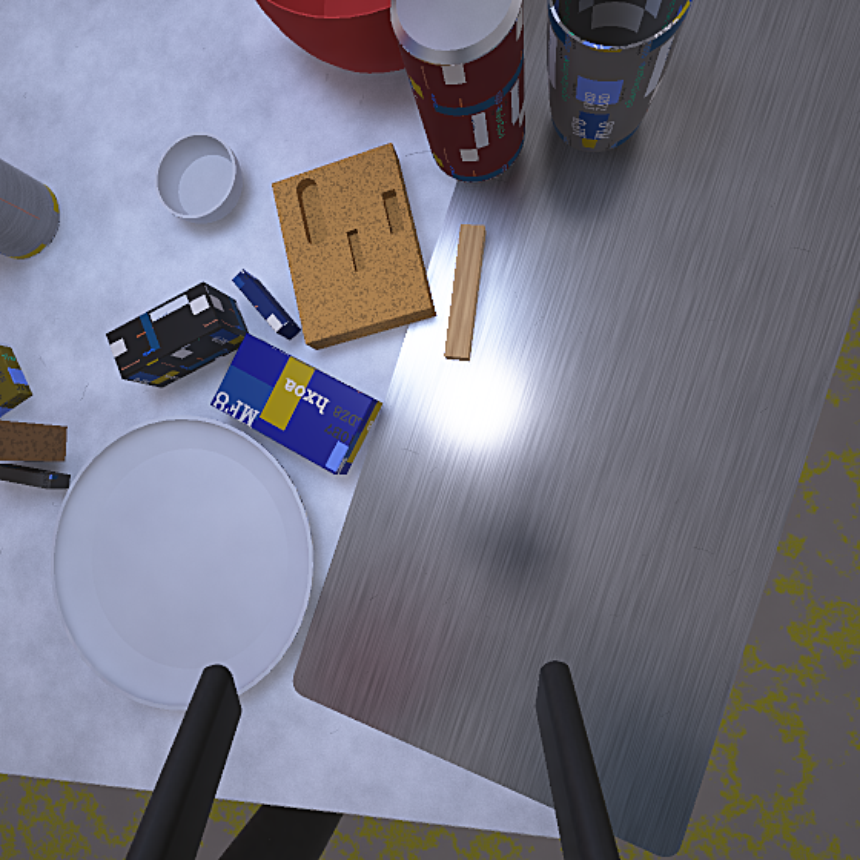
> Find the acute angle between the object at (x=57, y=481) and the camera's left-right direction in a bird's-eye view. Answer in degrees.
9°
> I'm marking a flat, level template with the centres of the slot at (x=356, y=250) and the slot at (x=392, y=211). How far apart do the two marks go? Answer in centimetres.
3.6 cm
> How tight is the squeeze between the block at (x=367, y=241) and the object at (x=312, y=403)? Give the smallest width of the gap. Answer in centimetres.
1.2 cm
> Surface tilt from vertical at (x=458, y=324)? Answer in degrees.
90°
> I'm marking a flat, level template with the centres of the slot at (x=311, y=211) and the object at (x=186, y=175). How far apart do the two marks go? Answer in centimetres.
9.5 cm
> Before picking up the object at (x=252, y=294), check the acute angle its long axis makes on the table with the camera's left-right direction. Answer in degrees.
49°
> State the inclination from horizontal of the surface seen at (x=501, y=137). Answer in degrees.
90°
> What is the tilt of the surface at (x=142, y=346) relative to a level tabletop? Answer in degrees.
0°
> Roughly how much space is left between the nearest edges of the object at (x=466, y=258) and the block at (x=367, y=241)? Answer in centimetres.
1.1 cm
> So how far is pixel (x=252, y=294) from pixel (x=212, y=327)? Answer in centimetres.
3.8 cm
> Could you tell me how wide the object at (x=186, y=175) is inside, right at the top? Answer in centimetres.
6.0 cm
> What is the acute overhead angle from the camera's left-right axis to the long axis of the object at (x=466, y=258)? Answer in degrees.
83°
